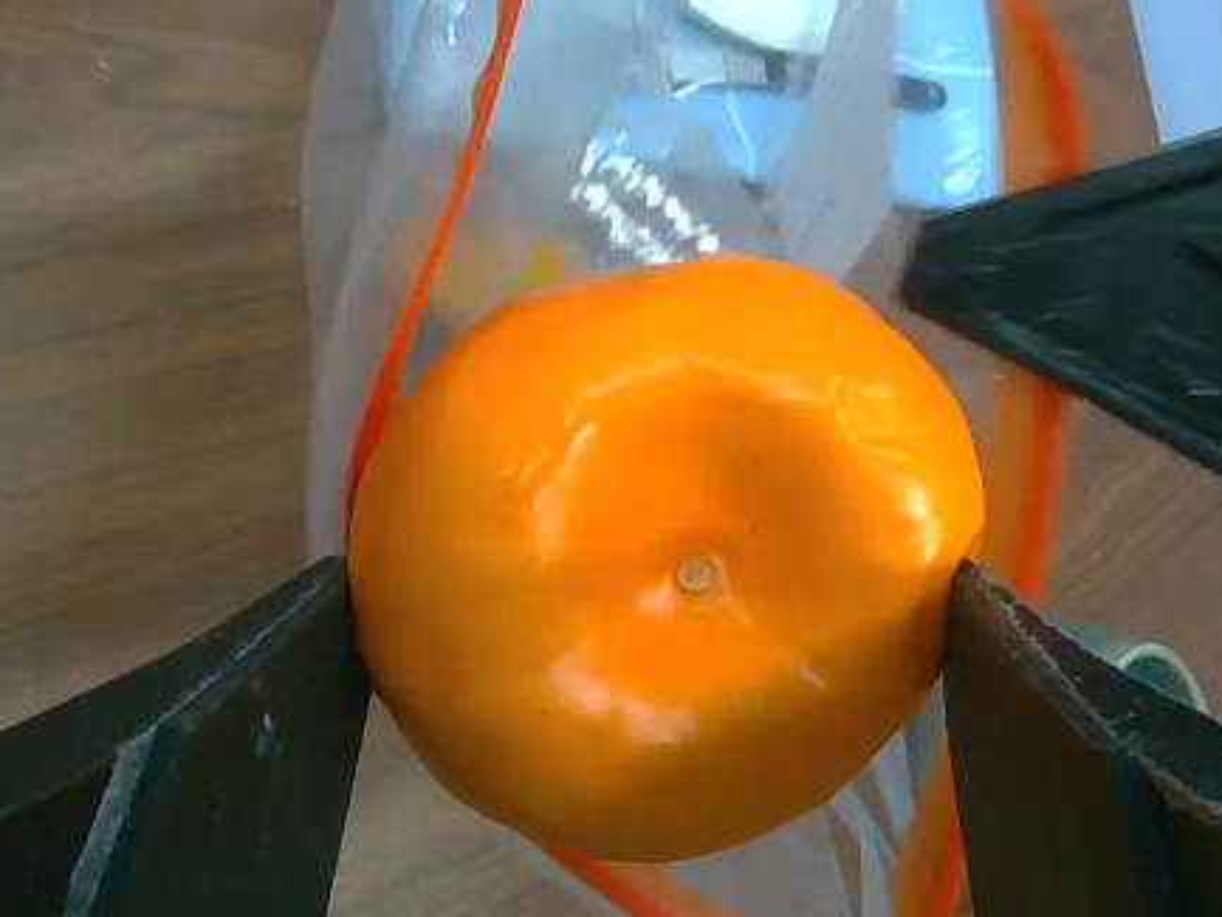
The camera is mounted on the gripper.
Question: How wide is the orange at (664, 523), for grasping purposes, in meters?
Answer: 0.076m

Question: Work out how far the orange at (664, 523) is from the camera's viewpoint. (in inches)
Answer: 5.1in

